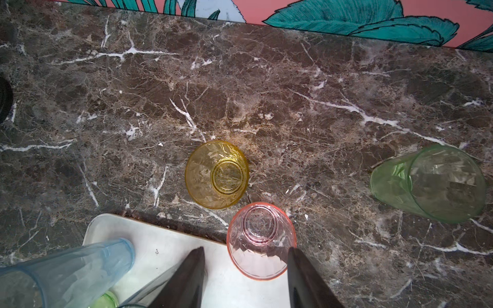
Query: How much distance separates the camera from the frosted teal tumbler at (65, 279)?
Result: ~18.6 cm
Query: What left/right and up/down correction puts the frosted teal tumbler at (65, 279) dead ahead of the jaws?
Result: 19.4 cm to the left / 10.5 cm down
